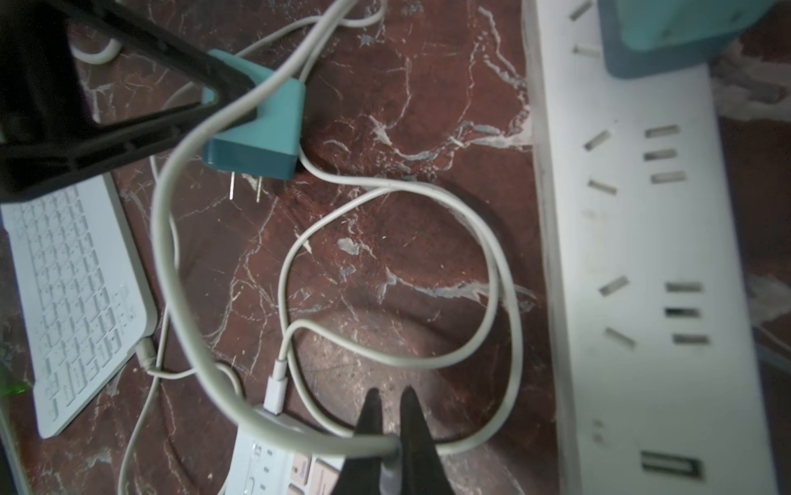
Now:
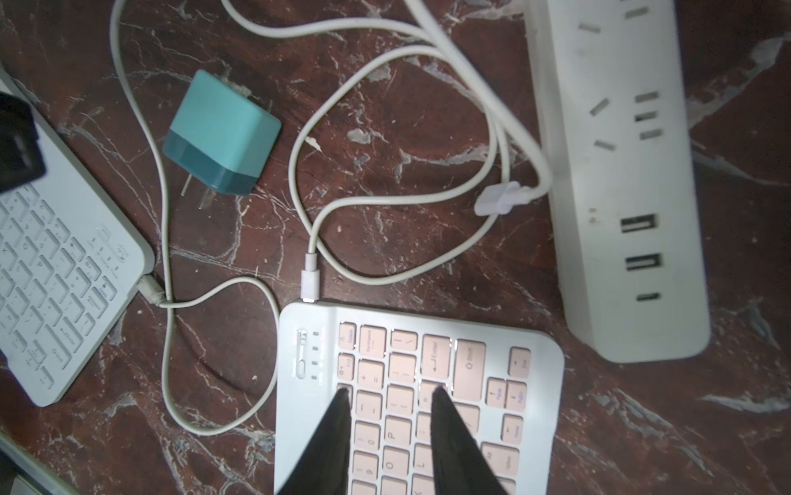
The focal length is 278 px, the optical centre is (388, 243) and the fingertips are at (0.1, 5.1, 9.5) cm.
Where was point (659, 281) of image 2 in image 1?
out of view
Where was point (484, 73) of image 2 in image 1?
[486, 206]
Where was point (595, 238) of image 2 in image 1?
[600, 464]
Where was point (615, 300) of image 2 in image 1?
out of view
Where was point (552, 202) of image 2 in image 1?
[556, 377]
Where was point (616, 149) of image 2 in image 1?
[637, 347]
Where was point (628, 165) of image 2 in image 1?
[656, 376]
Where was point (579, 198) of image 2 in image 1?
[579, 404]
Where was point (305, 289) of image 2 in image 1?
[268, 399]
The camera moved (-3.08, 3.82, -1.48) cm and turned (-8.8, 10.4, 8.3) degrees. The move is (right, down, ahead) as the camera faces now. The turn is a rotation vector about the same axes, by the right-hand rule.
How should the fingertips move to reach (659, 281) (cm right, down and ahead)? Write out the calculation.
Match in image 1: out of view, so can't triangulate
Depth by eye ≈ 10.6 cm
Right of the camera = (x - centre x) × depth / focal length = (659 - 388) × 10.6 / 278 = 10.3 cm
Down from the camera = (y - centre y) × depth / focal length = (281 - 243) × 10.6 / 278 = 1.4 cm
Offset = (right, down, depth) - fingertips = (10.3, 1.4, 10.6) - (0.1, 5.1, 9.5) = (10.2, -3.7, 1.1) cm
Between the fingers? no
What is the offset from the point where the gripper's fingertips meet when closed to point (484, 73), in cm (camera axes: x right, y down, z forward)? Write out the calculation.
Match in image 1: (486, 206)
Lens distortion: small, but non-square pixels can throw off triangulation
Depth by eye ≈ 13.4 cm
Right of the camera ≈ 4.6 cm
Down from the camera ≈ -7.7 cm
Offset = (right, down, depth) - fingertips = (4.6, -7.7, 13.4) - (0.1, 5.1, 9.5) = (4.5, -12.8, 3.9) cm
Between the fingers? no
